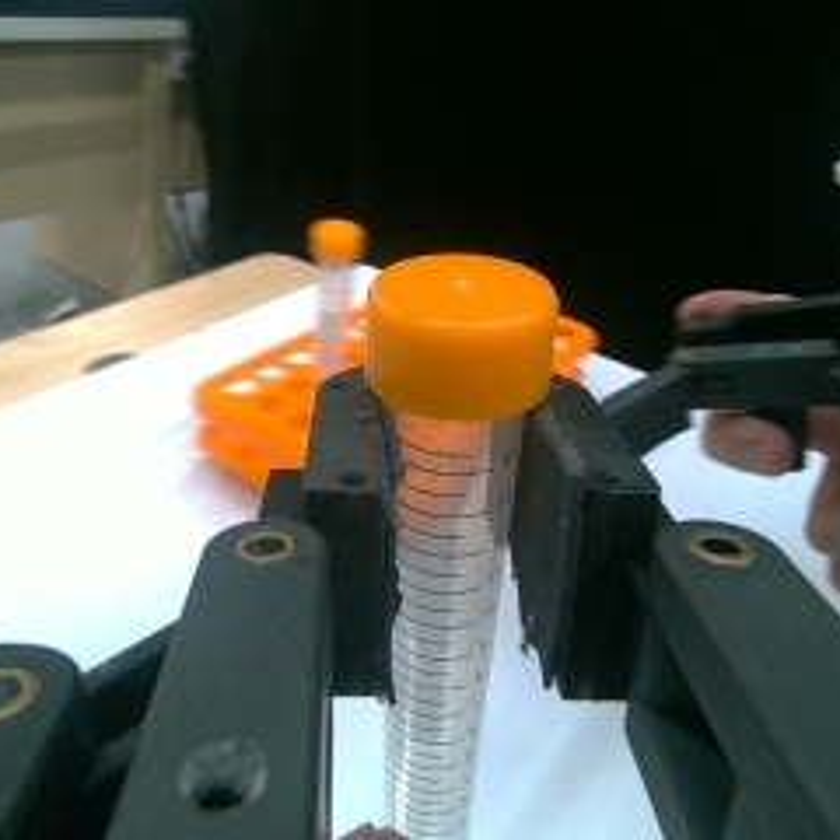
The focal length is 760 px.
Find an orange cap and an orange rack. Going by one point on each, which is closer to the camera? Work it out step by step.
Orange cap: pixel (463, 306), depth: about 8.9 cm
Orange rack: pixel (257, 397), depth: about 37.4 cm
Comparison: 8.9 < 37.4
Closer to the camera: orange cap
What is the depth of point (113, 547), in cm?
34.3
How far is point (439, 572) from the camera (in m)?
0.10
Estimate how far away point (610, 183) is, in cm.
108.2
